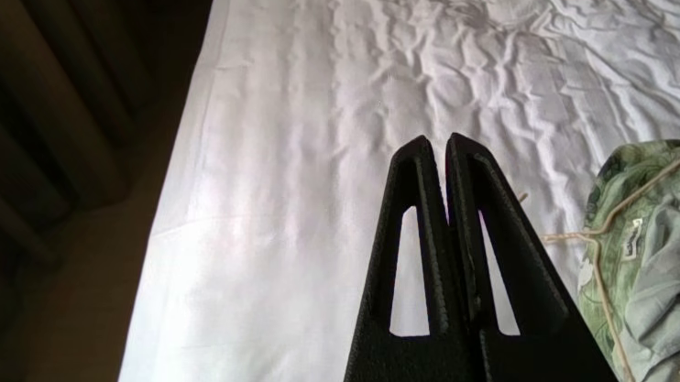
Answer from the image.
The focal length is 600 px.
The camera's distance to the point at x=217, y=19 comes out to 39 inches.
Of the point at x=152, y=130 and the point at x=130, y=0, nearest the camera position is the point at x=152, y=130.
The point at x=266, y=275 has a depth from the camera of 27 inches.
The offset in depth of the point at x=28, y=69 relative to the point at x=186, y=198 is 12 inches.
Relative to the camera, the point at x=155, y=32 sits at a depth of 76 inches.
The real-world distance between the point at x=266, y=275 and the point at x=152, y=130 is approximately 41 inches.
The straight-line distance between the point at x=130, y=0 and the point at x=155, y=32 is 5 inches.
